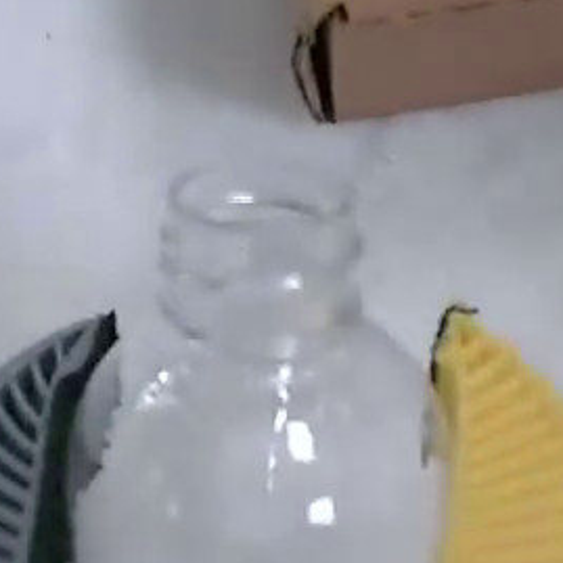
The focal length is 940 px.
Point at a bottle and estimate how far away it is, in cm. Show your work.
Location: (258, 509)
Opposite edges: (109, 433), (436, 433)
Apparent span = 436 - 109 = 327 px
Real span ~ 4.7 cm
Distance from the camera = focal length * real span / apparent span = 940 * 4.7 / 327 = 13.5 cm
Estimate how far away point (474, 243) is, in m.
0.17
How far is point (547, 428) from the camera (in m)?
0.13
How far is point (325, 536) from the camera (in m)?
0.13
